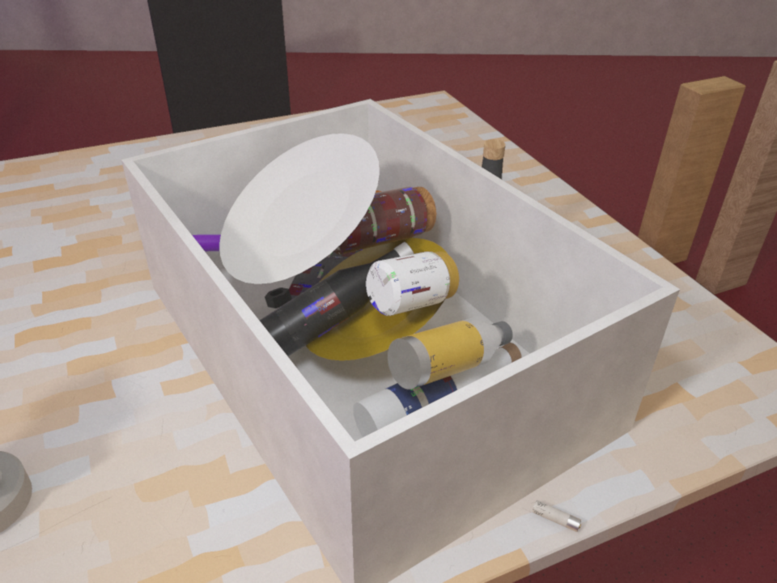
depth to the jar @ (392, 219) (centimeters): 91
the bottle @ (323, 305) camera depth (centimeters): 86
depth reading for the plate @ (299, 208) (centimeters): 92
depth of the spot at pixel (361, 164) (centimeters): 89
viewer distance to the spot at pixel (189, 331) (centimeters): 92
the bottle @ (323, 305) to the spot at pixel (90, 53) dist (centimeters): 356
